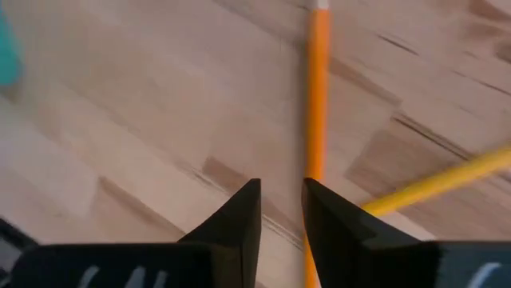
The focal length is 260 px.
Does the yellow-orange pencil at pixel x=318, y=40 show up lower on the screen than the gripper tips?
no
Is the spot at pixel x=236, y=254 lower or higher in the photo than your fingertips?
lower
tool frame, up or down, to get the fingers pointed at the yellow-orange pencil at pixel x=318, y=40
up
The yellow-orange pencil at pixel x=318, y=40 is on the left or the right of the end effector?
right
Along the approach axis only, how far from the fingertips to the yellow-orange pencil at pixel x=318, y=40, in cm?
2.7
